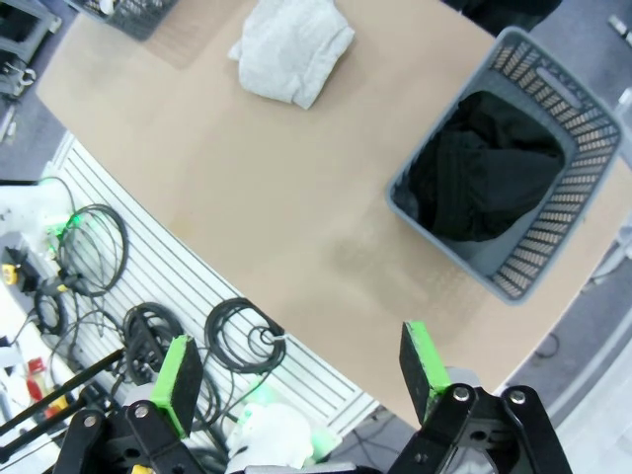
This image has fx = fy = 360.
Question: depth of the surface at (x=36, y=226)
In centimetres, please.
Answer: 69.8

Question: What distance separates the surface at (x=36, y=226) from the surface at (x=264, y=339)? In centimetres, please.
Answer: 63.5

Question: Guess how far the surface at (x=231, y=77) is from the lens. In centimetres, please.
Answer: 55.0

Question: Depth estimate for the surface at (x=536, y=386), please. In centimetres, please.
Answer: 136.7

